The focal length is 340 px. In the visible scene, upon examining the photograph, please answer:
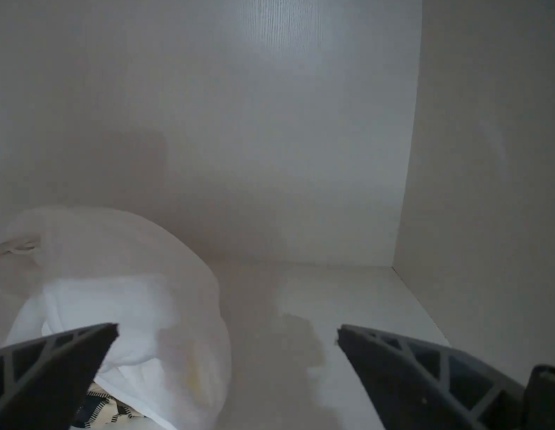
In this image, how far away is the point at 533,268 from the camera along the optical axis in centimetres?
33.4

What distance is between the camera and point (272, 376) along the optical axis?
0.38 metres

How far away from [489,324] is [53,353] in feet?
1.50

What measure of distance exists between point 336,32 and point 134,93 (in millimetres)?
397

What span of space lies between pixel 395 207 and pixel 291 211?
20.8cm

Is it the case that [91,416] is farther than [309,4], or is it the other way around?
[309,4]

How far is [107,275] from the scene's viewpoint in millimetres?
272

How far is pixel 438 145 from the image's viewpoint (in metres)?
0.56

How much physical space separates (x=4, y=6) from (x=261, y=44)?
0.56 meters

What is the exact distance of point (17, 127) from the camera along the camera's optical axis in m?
0.65

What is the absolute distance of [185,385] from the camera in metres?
0.25

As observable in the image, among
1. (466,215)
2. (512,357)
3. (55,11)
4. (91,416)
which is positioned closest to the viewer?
(91,416)

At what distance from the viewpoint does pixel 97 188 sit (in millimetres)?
688

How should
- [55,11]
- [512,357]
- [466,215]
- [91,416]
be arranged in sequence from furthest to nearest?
[55,11] > [466,215] > [512,357] > [91,416]

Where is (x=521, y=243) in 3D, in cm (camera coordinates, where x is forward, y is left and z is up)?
(35.6, -26.1, -2.8)

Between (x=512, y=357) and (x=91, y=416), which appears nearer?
(x=91, y=416)

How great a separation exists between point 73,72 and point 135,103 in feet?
0.49

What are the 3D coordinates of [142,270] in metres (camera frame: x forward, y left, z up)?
(0.290, 0.119, -0.049)

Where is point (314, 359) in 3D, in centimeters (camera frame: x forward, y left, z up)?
(41.8, -4.9, -17.9)

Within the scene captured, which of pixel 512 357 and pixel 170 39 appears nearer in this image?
pixel 512 357

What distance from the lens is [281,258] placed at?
0.73 m

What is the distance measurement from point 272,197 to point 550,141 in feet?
1.54

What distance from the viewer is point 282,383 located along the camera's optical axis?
37.2cm
